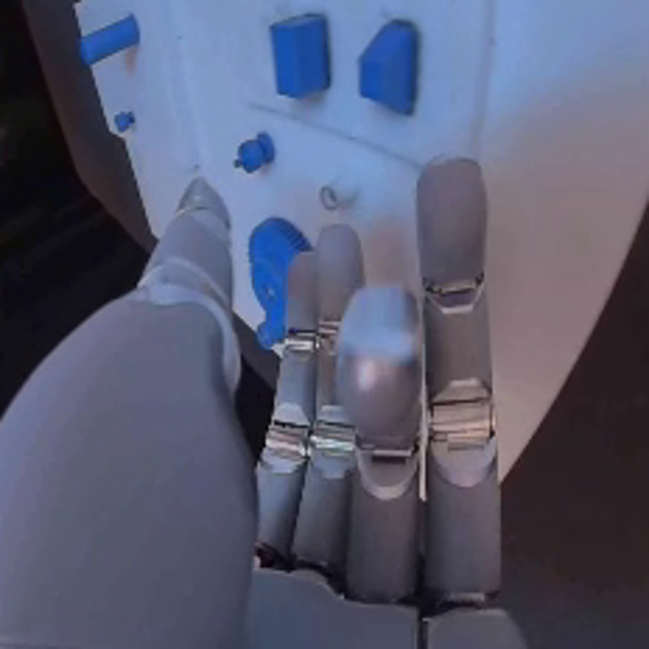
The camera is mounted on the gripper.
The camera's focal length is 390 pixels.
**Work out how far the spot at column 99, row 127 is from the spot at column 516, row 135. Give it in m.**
0.463m

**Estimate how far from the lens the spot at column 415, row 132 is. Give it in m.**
0.127m

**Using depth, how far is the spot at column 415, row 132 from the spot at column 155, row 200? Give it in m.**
0.284m

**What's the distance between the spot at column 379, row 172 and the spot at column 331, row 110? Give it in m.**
0.027m

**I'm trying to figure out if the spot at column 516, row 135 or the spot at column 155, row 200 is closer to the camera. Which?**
The spot at column 516, row 135

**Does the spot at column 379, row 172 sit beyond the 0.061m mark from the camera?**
Yep

